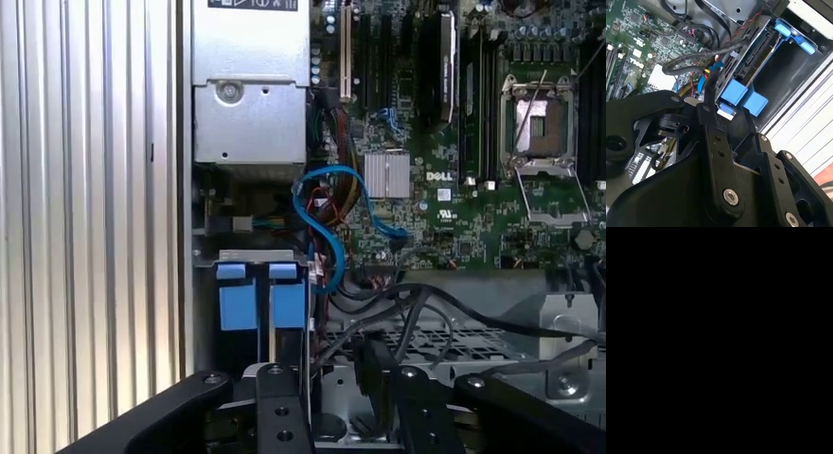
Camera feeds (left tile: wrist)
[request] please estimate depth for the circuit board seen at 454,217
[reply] 37.1 centimeters or so.
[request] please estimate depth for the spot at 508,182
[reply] 37.4 centimeters or so.
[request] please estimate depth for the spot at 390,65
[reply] 35.8 centimeters or so.
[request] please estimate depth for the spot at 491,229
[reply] 37.6 centimeters or so.
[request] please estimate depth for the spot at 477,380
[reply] 11.5 centimeters or so.
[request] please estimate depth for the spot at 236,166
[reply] 22.0 centimeters or so.
